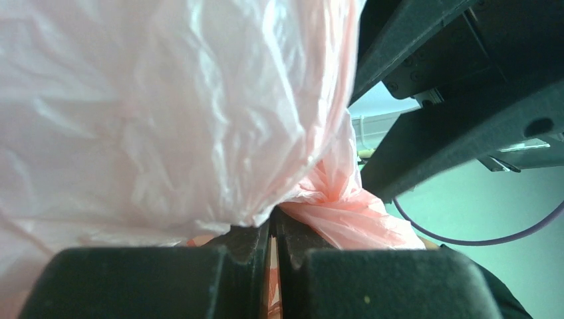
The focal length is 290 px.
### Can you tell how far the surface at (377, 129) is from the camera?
about 49.3 cm

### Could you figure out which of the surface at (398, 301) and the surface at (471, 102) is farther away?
the surface at (471, 102)

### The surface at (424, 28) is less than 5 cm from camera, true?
no

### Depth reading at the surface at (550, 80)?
about 10.2 cm

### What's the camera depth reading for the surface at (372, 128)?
about 49.7 cm

